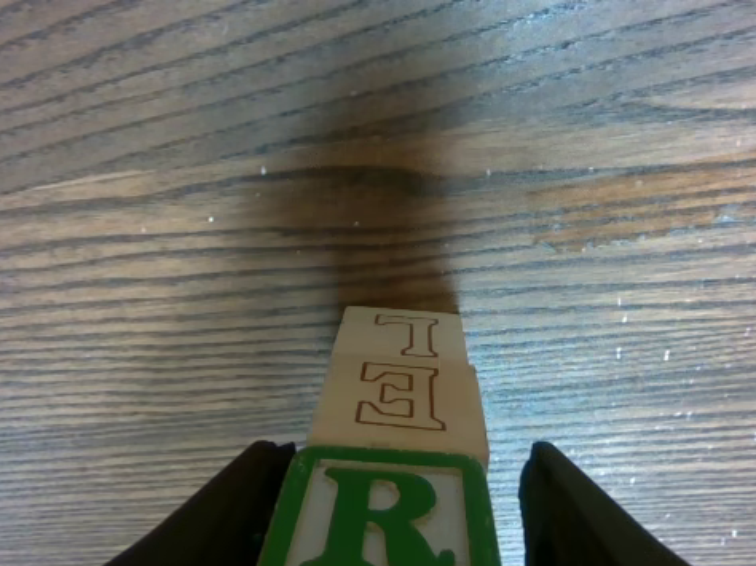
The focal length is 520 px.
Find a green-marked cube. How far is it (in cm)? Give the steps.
Location: (383, 510)
Opposite edges: (276, 510), (490, 510)
Size in the image = 490 − 276 = 214 px
Real size ≈ 2.9 cm
Distance from the camera = focal length × real size / size in the image = 520 × 2.9 / 214 = 7.0 cm
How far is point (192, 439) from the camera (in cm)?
16.0
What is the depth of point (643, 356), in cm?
14.0
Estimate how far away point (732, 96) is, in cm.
11.5
